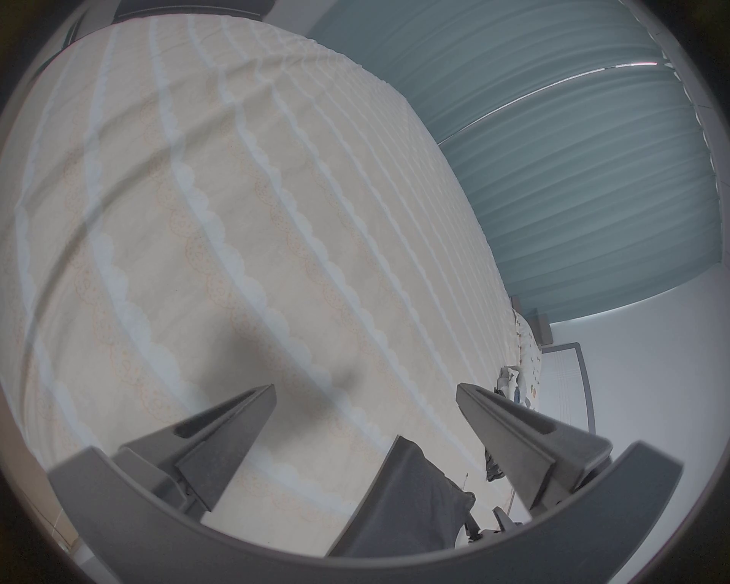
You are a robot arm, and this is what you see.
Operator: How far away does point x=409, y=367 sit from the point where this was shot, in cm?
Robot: 23.7 cm.
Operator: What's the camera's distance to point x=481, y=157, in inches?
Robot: 40.8 in or so.
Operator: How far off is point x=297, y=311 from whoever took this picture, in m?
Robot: About 0.155 m.
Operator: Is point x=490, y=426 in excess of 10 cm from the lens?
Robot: no
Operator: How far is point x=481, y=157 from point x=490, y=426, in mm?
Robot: About 1544 mm, straight-line.
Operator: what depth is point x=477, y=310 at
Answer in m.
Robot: Roughly 0.503 m from the viewpoint.
